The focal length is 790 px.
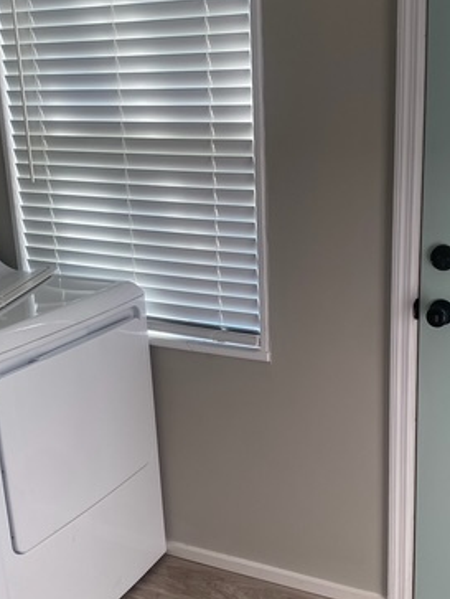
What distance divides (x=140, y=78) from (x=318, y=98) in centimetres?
55

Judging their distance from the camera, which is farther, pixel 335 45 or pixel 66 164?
pixel 66 164

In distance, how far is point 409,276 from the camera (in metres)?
2.05

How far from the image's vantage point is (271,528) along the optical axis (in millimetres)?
2457

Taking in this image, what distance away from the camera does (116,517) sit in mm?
2373

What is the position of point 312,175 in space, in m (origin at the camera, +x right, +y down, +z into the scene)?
(0.23, -0.33, 2.13)

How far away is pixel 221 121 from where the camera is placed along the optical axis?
2229mm

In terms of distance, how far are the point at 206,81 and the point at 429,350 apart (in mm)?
955

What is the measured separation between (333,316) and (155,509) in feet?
2.99

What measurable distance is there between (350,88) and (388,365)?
0.73m

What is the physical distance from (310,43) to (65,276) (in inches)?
41.5

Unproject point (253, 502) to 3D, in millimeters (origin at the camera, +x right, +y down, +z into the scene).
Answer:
(89, 640, 2470)

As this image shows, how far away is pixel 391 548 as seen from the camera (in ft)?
7.35

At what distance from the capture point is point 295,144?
2.13 meters

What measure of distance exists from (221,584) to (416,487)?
741 millimetres

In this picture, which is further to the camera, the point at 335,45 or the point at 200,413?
the point at 200,413

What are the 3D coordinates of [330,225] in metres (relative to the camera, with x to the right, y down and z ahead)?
(0.28, -0.20, 2.14)

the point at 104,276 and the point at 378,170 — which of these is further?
the point at 104,276

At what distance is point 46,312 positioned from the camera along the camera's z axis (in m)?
2.09

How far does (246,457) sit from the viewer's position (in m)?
2.45

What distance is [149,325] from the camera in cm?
252
